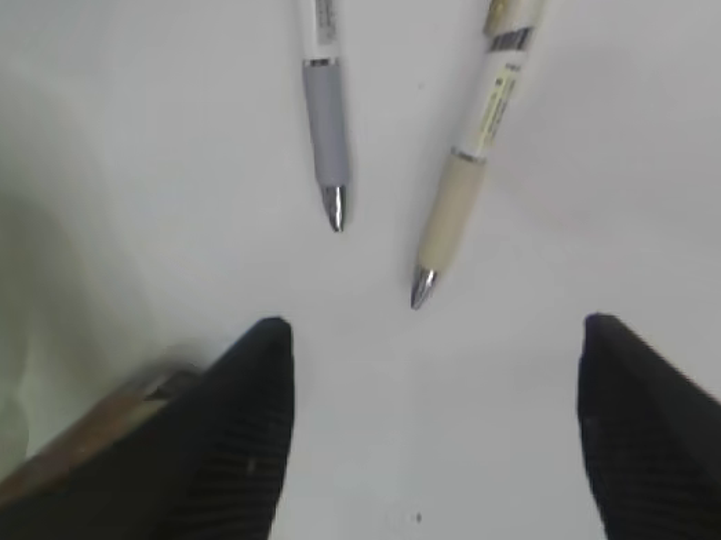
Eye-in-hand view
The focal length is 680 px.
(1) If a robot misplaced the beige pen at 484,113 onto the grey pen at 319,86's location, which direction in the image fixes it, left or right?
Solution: right
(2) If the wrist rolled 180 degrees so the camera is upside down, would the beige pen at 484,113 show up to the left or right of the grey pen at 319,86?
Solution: left
